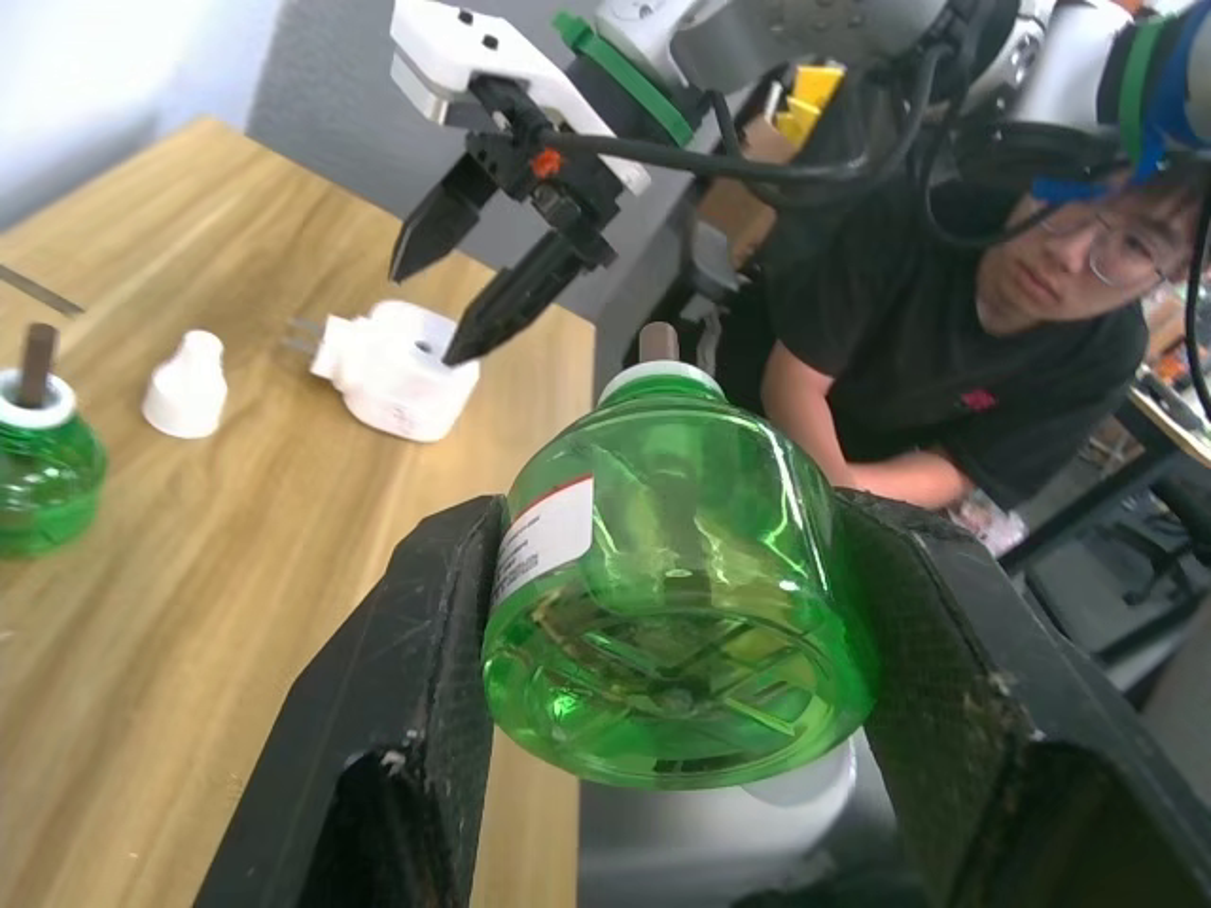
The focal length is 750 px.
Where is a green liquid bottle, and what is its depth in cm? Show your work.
Position in the image: (678, 642)
Edge pixels: (487, 629), (834, 536)
Size in the image = √((834 - 487)² + (629 - 536)²) = 359 px
Actual size ≈ 3.8 cm
Depth = focal length · actual size / size in the image = 750 · 3.8 / 359 = 7.9 cm
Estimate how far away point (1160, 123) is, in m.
0.277
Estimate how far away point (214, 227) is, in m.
0.392
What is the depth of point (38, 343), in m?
0.202
